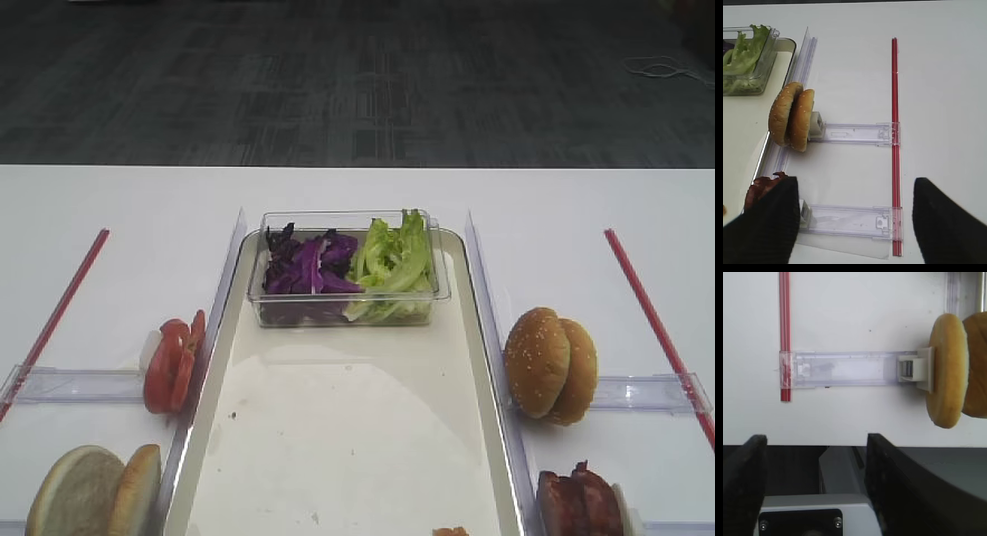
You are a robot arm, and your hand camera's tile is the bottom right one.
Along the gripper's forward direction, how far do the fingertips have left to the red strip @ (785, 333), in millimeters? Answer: 176 mm along the approach axis.
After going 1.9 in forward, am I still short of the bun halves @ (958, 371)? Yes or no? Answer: yes
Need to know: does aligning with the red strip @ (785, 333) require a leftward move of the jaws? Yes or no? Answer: yes
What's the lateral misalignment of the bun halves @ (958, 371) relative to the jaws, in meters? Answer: Something like 0.094 m to the right.
